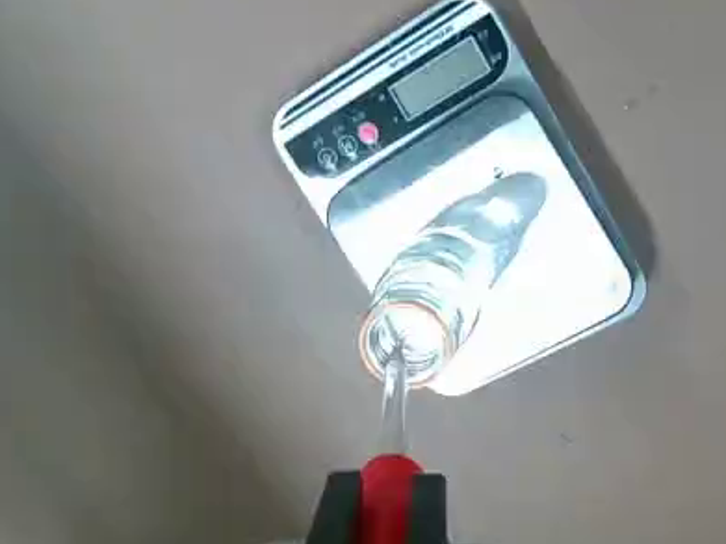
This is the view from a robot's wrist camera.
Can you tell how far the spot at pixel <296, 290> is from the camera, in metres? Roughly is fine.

Its depth is about 0.47 metres.

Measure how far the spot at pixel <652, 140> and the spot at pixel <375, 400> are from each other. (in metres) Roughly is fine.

I'd say 0.24 metres.

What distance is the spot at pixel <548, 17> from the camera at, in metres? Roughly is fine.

That's 0.38 metres.

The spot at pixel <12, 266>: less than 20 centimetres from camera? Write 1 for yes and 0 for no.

0

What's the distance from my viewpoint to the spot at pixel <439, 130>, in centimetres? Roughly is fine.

Roughly 39 centimetres.

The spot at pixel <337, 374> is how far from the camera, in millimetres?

Its depth is about 485 millimetres.

